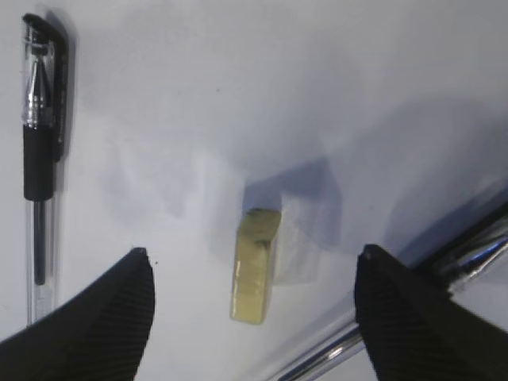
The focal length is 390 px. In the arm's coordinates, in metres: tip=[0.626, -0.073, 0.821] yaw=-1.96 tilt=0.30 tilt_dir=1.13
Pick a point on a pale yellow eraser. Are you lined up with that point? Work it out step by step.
Pale yellow eraser: pixel (259, 224)
Going straight down, the gripper lands at: (252, 256)
Offset right in the picture ≈ -0.001 m
Offset up in the picture ≈ 0.006 m
Picture right, in the arm's axes = (cos(yaw), sin(yaw)) = (cos(-1.96), sin(-1.96)) = (-0.379, -0.925)
Picture up, in the arm's axes = (-sin(yaw), cos(yaw)) = (0.925, -0.379)
Move = offset right × picture right + offset up × picture up = -0.001 × (-0.379, -0.925) + 0.006 × (0.925, -0.379) = (0.006, -0.001) m
Target = tip + move = (0.626, -0.073) + (0.006, -0.001) = (0.632, -0.074) m
Distance to move = √(0.006² + (-0.001)²) = 0.006 m
Lined up (within 0.02 m)? 0.006 < 0.02, so yes
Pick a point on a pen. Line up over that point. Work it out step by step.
Pen: pixel (44, 57)
Going straight down, the gripper lands at: (252, 256)
Offset right in the picture ≈ -0.081 m
Offset up in the picture ≈ 0.054 m
Picture right, in the arm's axes = (cos(yaw), sin(yaw)) = (cos(-1.96), sin(-1.96)) = (-0.379, -0.925)
Picture up, in the arm's axes = (-sin(yaw), cos(yaw)) = (0.925, -0.379)
Move = offset right × picture right + offset up × picture up = -0.081 × (-0.379, -0.925) + 0.054 × (0.925, -0.379) = (0.081, 0.054) m
Target = tip + move = (0.626, -0.073) + (0.081, 0.054) = (0.707, -0.019) m
Distance to move = √(0.081² + 0.054²) = 0.097 m
Lined up before moving (within 0.02 m)? 0.097 ≥ 0.02, so no
